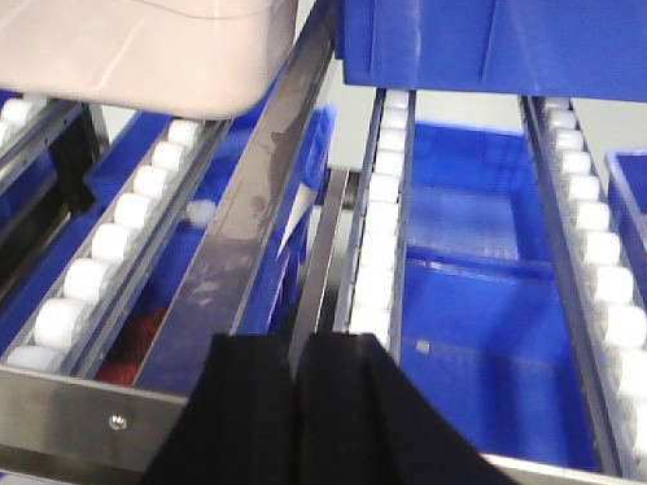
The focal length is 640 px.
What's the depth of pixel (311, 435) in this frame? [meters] 0.089
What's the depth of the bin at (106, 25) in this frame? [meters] 0.461
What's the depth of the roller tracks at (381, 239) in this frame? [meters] 0.432
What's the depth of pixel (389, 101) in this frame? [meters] 0.586
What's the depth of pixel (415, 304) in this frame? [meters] 1.124
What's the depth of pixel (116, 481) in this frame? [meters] 0.320
